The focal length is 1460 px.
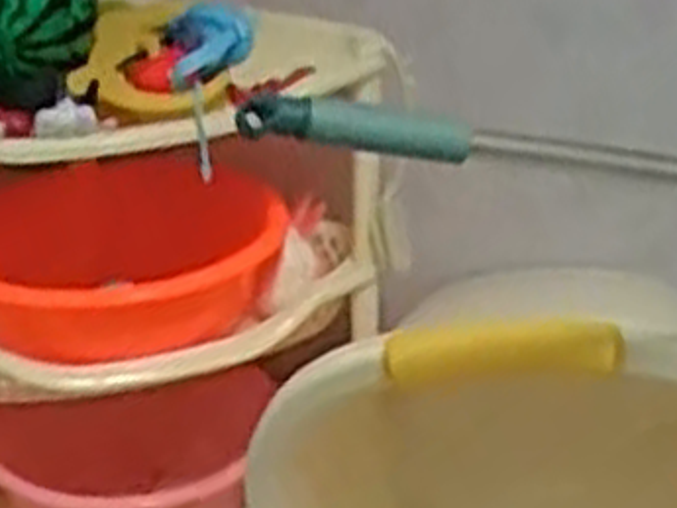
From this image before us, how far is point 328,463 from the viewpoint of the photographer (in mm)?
1417

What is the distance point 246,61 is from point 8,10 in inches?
7.87

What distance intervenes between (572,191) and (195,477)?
0.47 meters

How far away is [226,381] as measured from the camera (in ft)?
4.55

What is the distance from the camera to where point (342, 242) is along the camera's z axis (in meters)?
1.45

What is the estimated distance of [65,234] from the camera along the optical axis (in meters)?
1.43

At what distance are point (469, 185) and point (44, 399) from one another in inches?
17.07

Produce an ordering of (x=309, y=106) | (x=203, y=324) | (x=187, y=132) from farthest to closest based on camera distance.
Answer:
(x=203, y=324)
(x=187, y=132)
(x=309, y=106)

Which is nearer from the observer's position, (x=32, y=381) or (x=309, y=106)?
(x=309, y=106)

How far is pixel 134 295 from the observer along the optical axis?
1.26m

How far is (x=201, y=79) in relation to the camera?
1.21 metres

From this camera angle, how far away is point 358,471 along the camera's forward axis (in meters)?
1.46

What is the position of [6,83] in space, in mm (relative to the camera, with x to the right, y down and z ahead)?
(-286, -147, 1250)

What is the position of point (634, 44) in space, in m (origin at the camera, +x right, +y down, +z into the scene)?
(0.277, -0.196, 1.386)

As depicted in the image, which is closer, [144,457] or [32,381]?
[32,381]

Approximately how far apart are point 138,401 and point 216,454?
128mm

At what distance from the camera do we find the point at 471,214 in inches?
53.86

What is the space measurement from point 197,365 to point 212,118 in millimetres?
272

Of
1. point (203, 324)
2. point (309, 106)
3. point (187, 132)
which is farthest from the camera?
point (203, 324)

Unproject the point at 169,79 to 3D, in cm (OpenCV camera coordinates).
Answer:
(-14.1, -14.5, 121.4)

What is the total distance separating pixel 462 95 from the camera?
142.9cm

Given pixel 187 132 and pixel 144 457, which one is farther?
pixel 144 457

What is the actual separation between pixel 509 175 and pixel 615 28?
0.18 metres
